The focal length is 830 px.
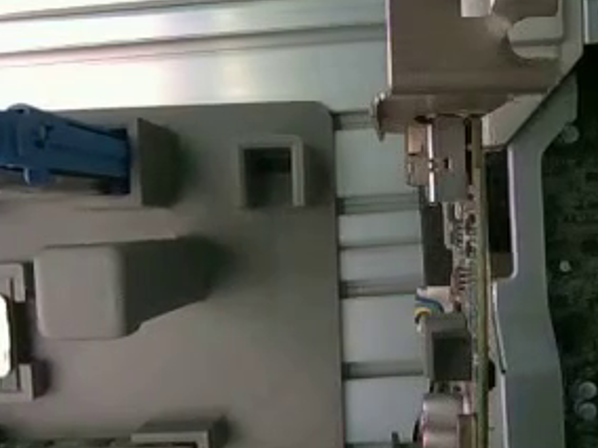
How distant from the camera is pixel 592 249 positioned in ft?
1.18

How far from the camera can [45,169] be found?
283mm

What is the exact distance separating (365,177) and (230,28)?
0.307ft

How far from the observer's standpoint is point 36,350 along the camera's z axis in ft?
1.34

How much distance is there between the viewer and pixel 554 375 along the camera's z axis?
0.719ft

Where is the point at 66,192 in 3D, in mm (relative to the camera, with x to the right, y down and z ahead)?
(-89, -12, 336)

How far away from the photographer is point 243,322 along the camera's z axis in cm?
39.7

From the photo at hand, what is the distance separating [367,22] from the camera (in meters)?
0.39

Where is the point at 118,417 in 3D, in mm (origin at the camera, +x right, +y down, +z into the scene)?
(-86, 94, 404)

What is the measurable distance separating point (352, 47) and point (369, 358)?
14.7 cm

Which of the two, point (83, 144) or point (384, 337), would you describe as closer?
point (83, 144)

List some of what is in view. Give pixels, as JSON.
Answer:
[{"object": "gpu", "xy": [449, 310]}]

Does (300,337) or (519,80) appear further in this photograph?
(300,337)

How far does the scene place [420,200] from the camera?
378 mm

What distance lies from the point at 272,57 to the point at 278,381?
0.15 m

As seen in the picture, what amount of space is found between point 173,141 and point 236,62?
0.05 m

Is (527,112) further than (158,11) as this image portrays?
No

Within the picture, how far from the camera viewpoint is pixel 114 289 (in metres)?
0.26
